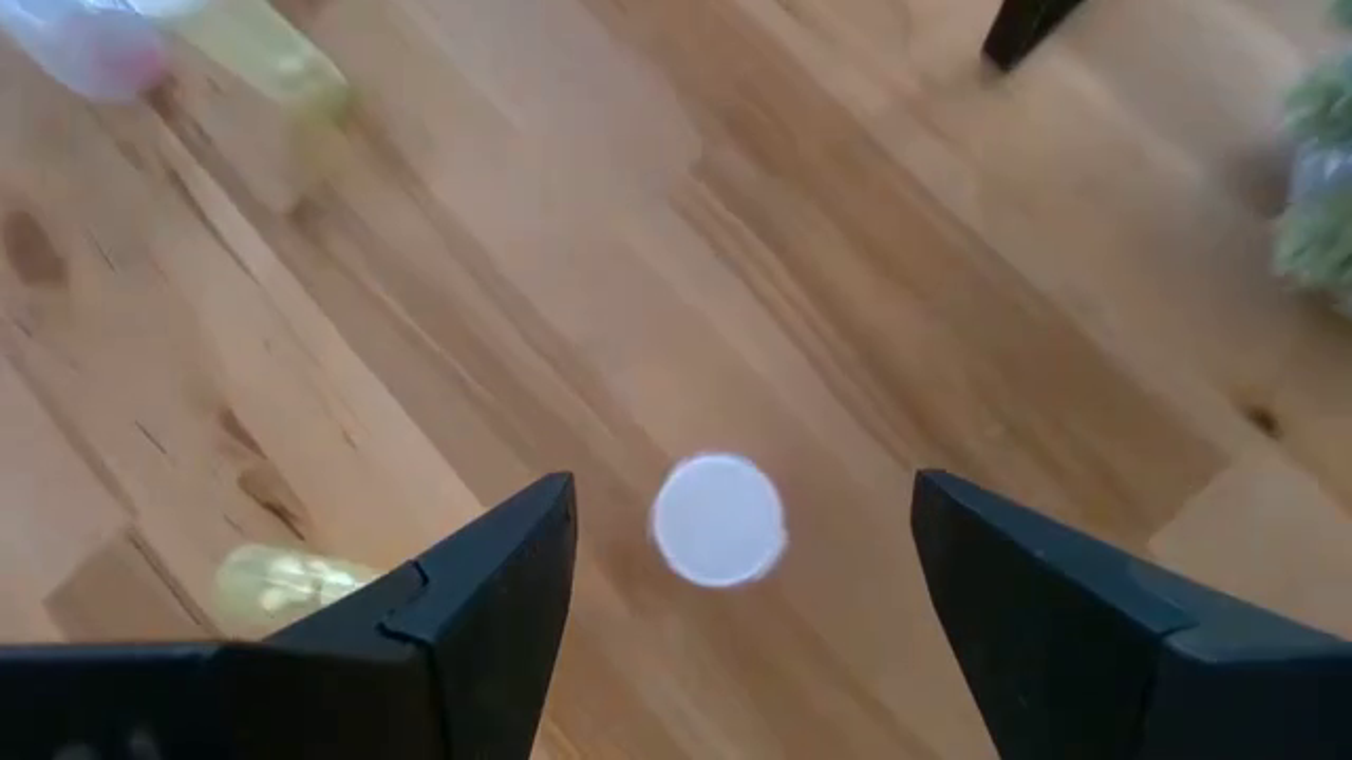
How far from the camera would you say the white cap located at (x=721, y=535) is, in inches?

The estimated depth of the white cap located at (x=721, y=535) from the camera is 8 in.

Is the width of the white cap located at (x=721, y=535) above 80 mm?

no

